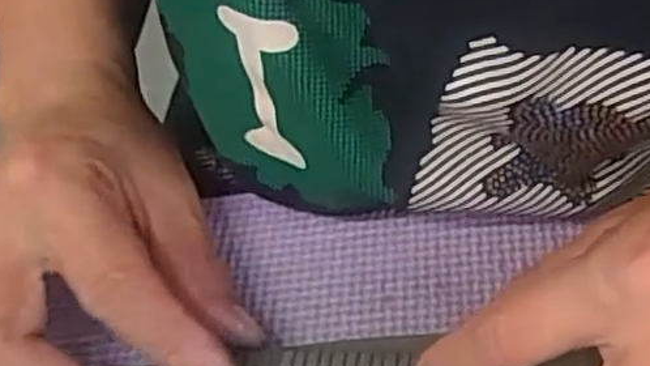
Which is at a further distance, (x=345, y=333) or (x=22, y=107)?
(x=22, y=107)

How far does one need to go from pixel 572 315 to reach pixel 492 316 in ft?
0.07

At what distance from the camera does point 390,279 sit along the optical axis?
0.931 feet

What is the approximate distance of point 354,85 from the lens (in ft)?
0.81

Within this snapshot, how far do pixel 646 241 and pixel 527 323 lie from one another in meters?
0.04

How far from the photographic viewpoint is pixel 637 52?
190 mm

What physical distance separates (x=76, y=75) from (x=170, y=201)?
6.8 centimetres

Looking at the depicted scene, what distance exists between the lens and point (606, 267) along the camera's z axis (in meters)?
0.19

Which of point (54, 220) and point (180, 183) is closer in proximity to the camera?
point (54, 220)

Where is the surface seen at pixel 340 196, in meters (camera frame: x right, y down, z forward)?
(0.006, 0.004, 0.274)

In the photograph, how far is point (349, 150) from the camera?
0.845 ft

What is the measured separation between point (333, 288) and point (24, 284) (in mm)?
92

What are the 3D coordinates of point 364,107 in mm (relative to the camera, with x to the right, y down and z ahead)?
(12, -23, 251)

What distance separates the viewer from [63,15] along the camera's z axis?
342mm

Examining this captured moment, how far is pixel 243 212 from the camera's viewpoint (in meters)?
0.31

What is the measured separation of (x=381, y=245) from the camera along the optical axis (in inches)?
11.49

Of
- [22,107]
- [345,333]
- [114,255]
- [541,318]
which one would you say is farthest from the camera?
[22,107]

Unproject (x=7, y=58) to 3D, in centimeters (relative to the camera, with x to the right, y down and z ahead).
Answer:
(-11.8, -4.8, 34.1)

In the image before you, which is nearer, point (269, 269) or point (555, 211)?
point (555, 211)

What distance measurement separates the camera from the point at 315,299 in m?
0.29

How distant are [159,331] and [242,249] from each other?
0.07m

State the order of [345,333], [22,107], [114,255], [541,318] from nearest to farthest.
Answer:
[541,318] < [114,255] < [345,333] < [22,107]
